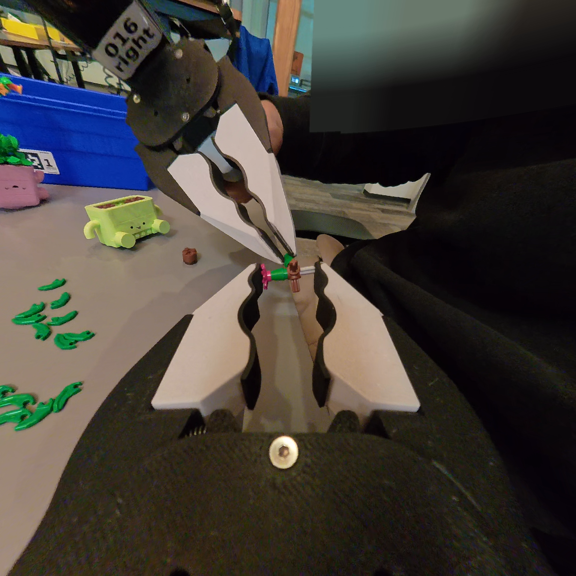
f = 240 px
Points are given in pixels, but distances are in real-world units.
- d(the spot at (93, 333), the spot at (530, 365)): 28.2 cm
- d(the spot at (32, 201), the spot at (22, 295)): 17.2 cm
- d(the spot at (343, 205), the spot at (311, 188)): 48.4 cm
